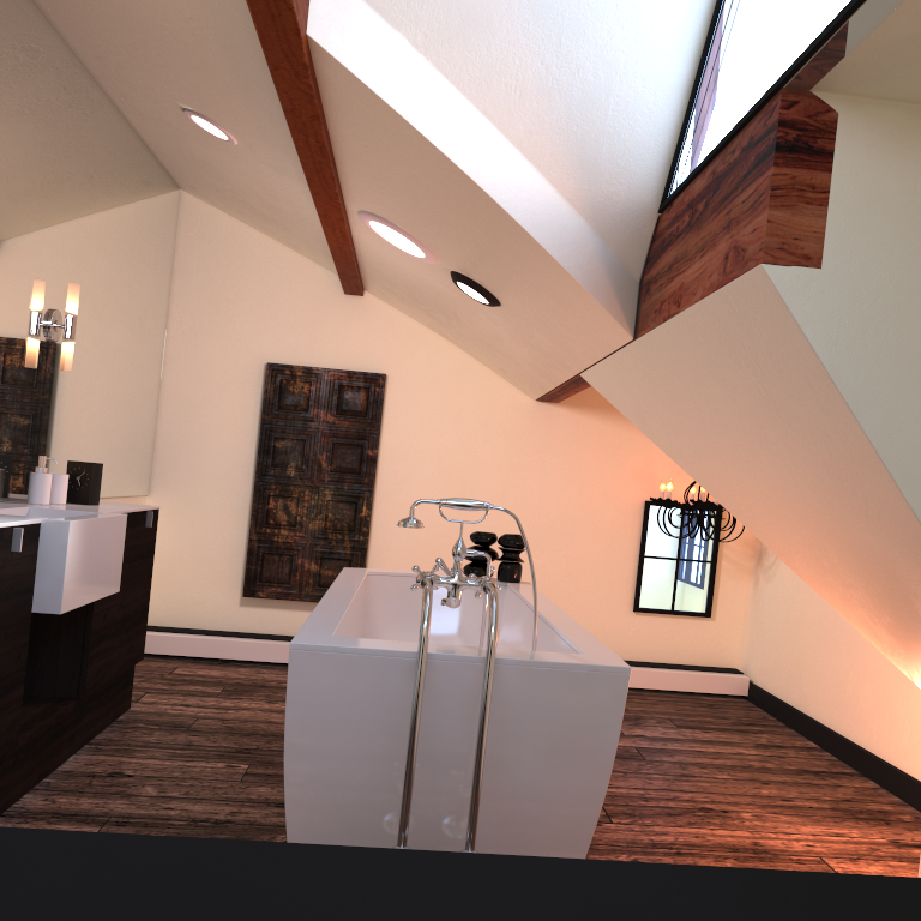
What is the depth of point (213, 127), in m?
3.91
